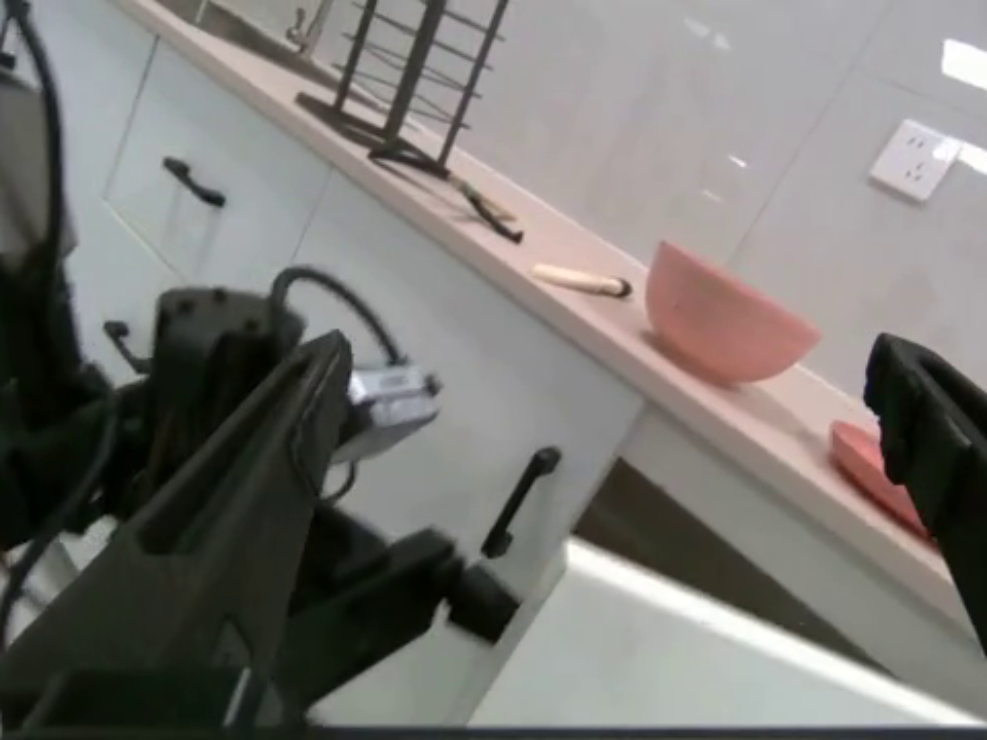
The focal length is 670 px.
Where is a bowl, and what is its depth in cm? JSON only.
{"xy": [730, 338], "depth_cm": 47.1}
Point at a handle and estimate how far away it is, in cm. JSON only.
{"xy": [543, 461], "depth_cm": 48.5}
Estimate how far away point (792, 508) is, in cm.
40.7
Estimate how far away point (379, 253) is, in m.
0.598
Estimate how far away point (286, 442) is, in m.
0.095
